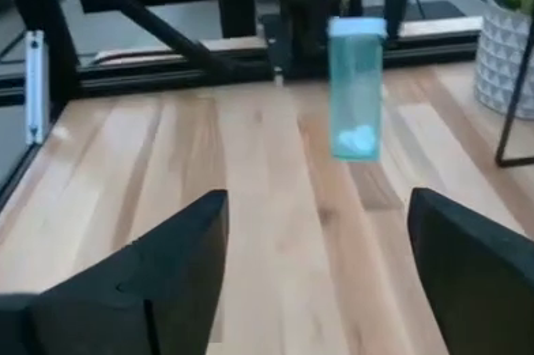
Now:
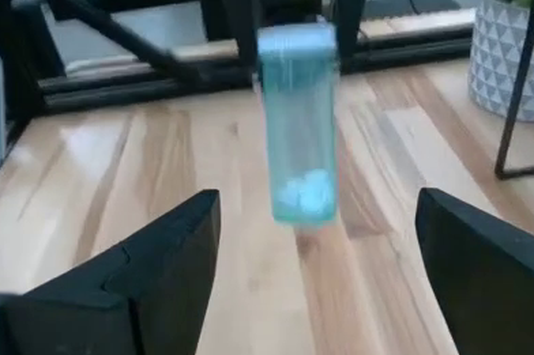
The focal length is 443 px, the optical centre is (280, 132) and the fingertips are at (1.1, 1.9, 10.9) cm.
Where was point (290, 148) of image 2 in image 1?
[345, 104]
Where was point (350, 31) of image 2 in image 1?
[393, 26]
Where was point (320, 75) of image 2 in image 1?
[374, 57]
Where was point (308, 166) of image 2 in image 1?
[359, 123]
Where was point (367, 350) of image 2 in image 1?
[381, 302]
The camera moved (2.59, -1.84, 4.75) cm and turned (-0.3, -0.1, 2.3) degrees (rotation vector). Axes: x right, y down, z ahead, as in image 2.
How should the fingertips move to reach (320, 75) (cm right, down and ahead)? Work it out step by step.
Match in image 1: (374, 57)
Lens distortion: small
Without the rotation = (374, 57) rotated by (0.3, 0.1, -2.3) degrees = (372, 51)
Parallax in x = 372 - 320 = 52 px
Pixels from centre = 372 - 280 = 92 px
Depth = (focal length * move right - pixels from centre * move ahead) / parallax = (443 * 2.59 - 92 * 4.75) / 52 = (1147.37 - 437) / 52 = 710.37 / 52 = 13.7 cm
Right of the camera = (x - centre x) * depth / focal length = (320 - 280) * 13.7 / 443 = 1.2 cm
Down from the camera = (y - centre y) * depth / focal length = (75 - 132) * 13.7 / 443 = -1.8 cm
Offset = (right, down, depth) - fingertips = (1.2, -1.8, 13.7) - (1.1, 1.9, 10.9) = (0.1, -3.7, 2.8) cm
Is that point where the fingertips would close? no
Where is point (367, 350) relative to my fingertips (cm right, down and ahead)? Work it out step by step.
Match in image 1: (381, 302)
Lens distortion: small
Without the rotation = (381, 302) rotated by (0.3, 0.1, -2.3) degrees = (388, 295)
Parallax in y = 295 - 350 = -55 px
Pixels from centre = 295 - 132 = 163 px
Depth = (focal length * move down - pixels from centre * move ahead) / parallax = (443 * (-1.84) - 163 * 4.75) / (-55) = (-815.12 - 774.25) / (-55) = -1589.37 / (-55) = 28.9 cm
Right of the camera = (x - centre x) * depth / focal length = (367 - 280) * 28.9 / 443 = 5.7 cm
Down from the camera = (y - centre y) * depth / focal length = (350 - 132) * 28.9 / 443 = 14.2 cm
Offset = (right, down, depth) - fingertips = (5.7, 14.2, 28.9) - (1.1, 1.9, 10.9) = (4.6, 12.3, 18.0) cm
Is that point where the fingertips would close? no
